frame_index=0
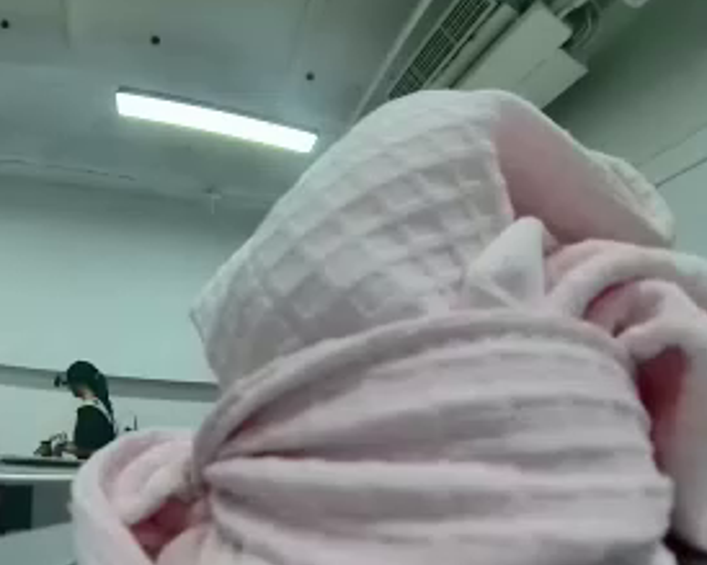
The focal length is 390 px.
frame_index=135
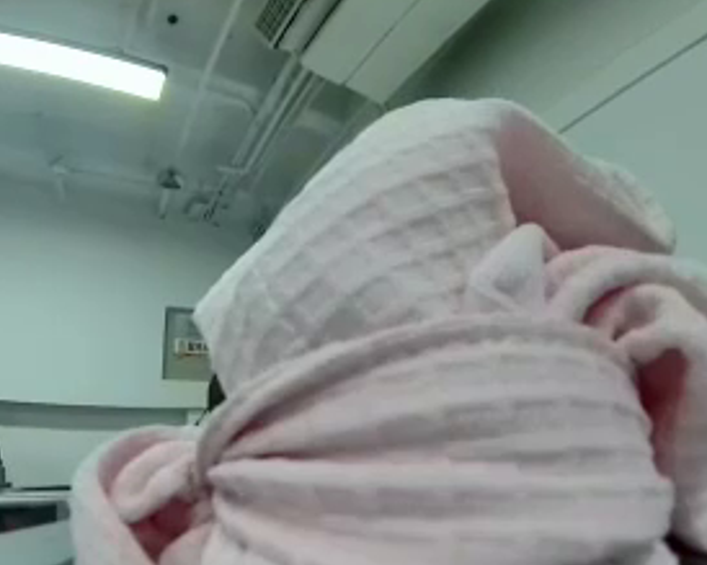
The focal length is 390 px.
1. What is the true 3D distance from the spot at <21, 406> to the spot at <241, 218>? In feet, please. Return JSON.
{"value_ft": 7.4}
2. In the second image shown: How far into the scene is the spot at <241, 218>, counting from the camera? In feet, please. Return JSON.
{"value_ft": 11.1}
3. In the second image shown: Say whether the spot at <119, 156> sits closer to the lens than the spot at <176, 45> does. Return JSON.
{"value": false}
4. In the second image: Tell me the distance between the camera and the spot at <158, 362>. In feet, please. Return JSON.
{"value_ft": 8.9}
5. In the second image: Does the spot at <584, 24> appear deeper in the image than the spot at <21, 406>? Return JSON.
{"value": false}
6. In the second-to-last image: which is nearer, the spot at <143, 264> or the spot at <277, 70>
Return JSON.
{"value": "spot at <277, 70>"}
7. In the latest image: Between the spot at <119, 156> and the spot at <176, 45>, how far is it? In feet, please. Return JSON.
{"value_ft": 3.2}
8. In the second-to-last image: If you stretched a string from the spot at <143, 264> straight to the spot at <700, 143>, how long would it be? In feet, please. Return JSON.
{"value_ft": 12.9}
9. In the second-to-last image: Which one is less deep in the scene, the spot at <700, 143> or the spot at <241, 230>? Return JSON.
{"value": "spot at <700, 143>"}
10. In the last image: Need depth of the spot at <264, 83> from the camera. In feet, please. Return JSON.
{"value_ft": 7.8}
